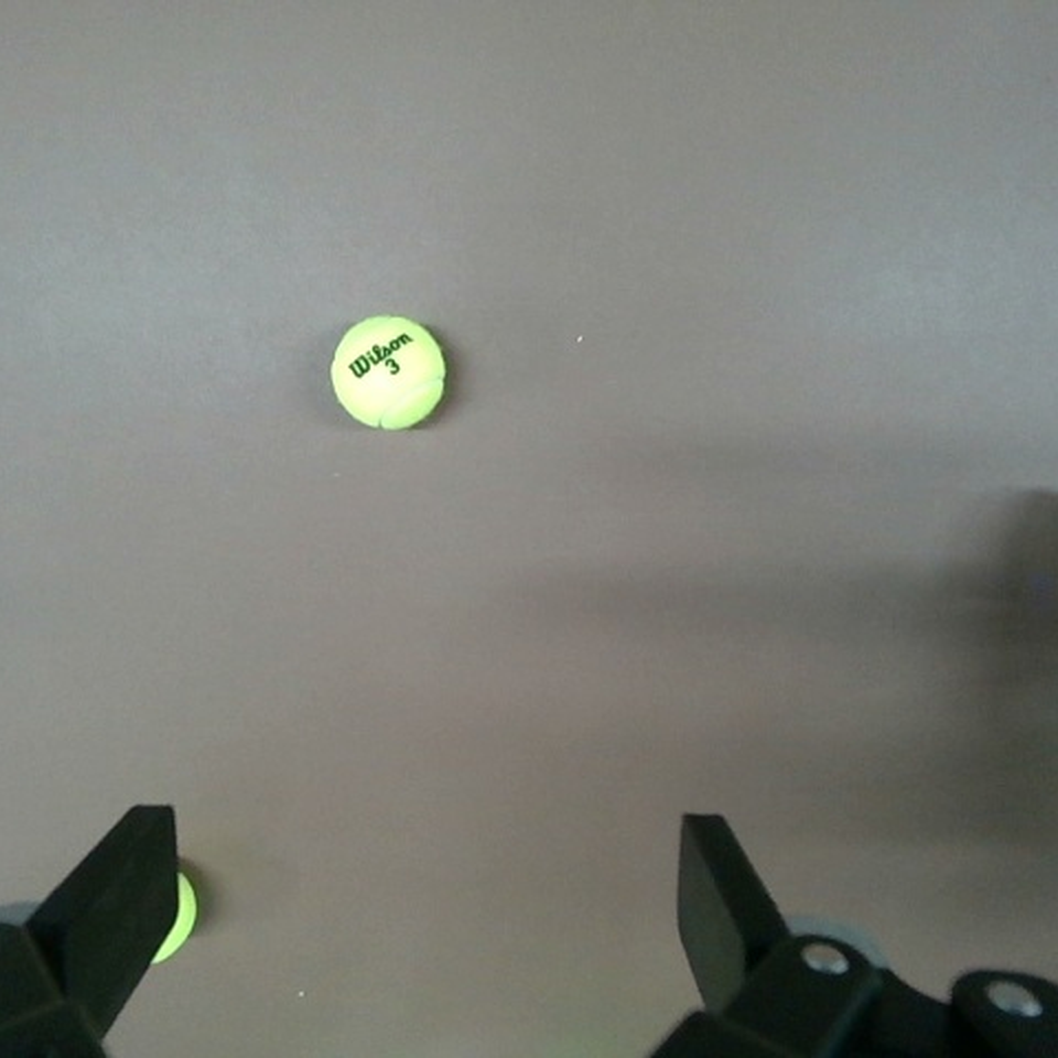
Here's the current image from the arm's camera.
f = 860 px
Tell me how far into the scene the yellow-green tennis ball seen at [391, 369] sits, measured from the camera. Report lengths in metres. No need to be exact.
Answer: 0.50
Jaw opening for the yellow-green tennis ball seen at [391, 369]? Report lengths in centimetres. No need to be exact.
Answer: 7
